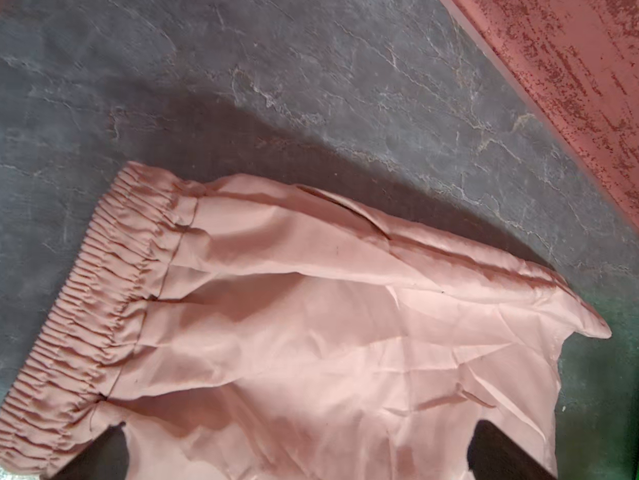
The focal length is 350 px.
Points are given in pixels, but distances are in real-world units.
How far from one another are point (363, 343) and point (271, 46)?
0.749 ft

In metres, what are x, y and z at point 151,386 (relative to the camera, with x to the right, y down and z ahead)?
(-0.092, 0.074, 0.183)

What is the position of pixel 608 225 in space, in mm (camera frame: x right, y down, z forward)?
(414, -19, 525)

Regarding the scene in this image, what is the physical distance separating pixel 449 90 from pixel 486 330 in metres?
0.233

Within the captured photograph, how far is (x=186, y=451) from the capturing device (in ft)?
0.600

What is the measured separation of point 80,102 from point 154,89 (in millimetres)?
46

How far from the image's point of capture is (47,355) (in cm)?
16.3

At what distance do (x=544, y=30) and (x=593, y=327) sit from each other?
1.066 feet

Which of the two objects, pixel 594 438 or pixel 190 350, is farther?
pixel 594 438

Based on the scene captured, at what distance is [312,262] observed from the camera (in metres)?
0.233

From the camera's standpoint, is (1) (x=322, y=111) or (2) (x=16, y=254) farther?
(1) (x=322, y=111)

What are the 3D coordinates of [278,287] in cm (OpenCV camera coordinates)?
(-2.8, 3.0, 23.1)

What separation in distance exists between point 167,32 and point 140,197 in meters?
0.121

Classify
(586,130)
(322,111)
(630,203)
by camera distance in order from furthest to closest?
(630,203) → (586,130) → (322,111)

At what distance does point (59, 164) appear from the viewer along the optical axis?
0.665ft

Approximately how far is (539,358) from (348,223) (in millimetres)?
300

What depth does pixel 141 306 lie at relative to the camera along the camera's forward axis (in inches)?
7.26

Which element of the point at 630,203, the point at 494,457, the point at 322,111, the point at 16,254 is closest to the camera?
the point at 494,457

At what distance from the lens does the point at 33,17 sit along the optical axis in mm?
198

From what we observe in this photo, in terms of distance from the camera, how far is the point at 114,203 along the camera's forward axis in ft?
0.600

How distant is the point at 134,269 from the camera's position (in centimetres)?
18.5

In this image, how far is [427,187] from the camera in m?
0.353
